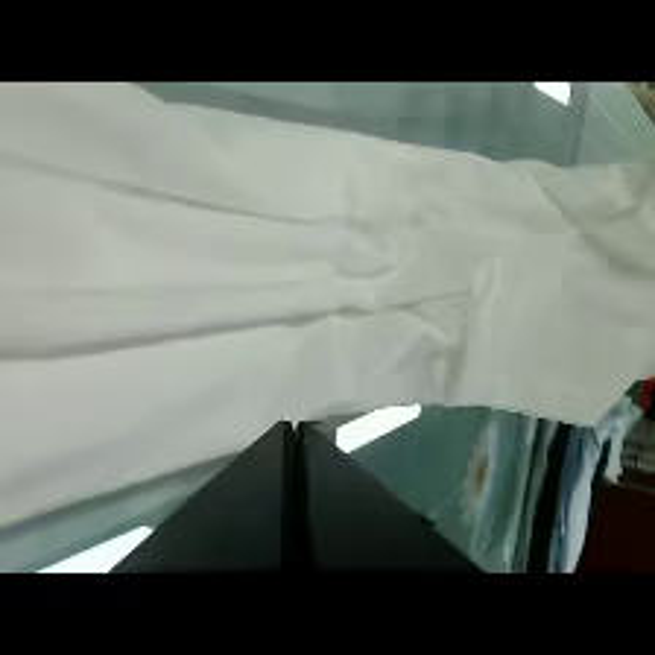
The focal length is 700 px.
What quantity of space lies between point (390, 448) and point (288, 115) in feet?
0.896

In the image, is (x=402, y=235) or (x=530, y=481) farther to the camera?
(x=530, y=481)

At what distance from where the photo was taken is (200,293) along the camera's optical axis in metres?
0.307

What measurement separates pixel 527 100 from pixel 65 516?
561 mm

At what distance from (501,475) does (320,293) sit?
19.16 inches

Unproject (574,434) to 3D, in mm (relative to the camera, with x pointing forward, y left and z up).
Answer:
(962, -369, -131)

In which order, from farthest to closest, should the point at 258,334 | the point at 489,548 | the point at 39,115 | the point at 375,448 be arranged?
the point at 489,548
the point at 375,448
the point at 258,334
the point at 39,115

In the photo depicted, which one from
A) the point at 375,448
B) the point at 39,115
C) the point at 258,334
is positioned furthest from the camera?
the point at 375,448

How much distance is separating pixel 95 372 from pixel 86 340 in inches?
0.53

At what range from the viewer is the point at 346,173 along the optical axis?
399 millimetres

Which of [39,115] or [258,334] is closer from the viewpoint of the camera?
[39,115]

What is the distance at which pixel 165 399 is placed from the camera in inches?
11.72

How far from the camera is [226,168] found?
1.010ft

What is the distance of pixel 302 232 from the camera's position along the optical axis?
0.369m

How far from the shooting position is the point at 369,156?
0.416 m

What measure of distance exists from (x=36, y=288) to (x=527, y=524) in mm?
837

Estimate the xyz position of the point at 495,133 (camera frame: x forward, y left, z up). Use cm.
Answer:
(58.8, -15.9, 17.2)

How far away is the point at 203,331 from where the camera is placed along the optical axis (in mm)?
313

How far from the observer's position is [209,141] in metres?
0.296

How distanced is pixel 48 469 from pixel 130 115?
132mm

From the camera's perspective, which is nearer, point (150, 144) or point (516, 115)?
point (150, 144)

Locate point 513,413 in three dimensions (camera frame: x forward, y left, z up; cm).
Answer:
(79.8, -23.6, -8.5)

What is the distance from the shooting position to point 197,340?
310mm
